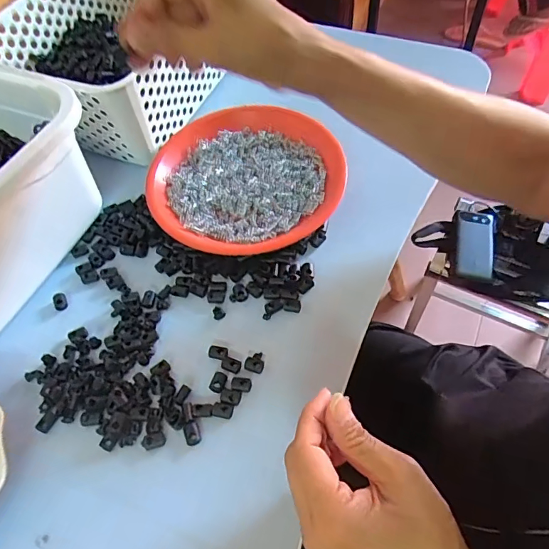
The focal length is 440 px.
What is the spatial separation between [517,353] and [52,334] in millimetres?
1000

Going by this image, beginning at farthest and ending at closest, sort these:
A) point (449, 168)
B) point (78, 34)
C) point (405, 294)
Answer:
1. point (405, 294)
2. point (78, 34)
3. point (449, 168)

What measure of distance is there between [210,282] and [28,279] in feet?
0.540

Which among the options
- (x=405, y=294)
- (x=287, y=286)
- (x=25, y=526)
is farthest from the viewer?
(x=405, y=294)

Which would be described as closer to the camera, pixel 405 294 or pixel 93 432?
pixel 93 432

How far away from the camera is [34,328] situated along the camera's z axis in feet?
1.249

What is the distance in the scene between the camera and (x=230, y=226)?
420mm

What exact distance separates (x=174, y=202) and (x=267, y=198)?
9.1 centimetres

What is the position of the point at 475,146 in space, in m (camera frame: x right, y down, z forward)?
(0.150, -0.095, 0.326)

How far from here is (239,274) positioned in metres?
0.396

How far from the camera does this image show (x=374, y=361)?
0.536 m

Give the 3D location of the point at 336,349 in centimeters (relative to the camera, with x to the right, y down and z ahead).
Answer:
(5.1, 6.2, 35.9)

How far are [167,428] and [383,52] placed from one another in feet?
1.746

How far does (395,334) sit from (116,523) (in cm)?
39.7

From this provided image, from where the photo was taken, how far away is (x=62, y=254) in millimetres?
421

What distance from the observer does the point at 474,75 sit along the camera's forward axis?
1.814ft

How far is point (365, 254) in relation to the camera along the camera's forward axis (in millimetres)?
403

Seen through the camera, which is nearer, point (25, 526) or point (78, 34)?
point (25, 526)

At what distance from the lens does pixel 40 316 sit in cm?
38.9

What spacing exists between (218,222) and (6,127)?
0.240 meters

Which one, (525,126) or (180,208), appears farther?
(180,208)

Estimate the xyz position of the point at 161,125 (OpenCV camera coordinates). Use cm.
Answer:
(-12.0, -15.7, 46.0)

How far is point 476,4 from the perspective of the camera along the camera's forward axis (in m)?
1.681
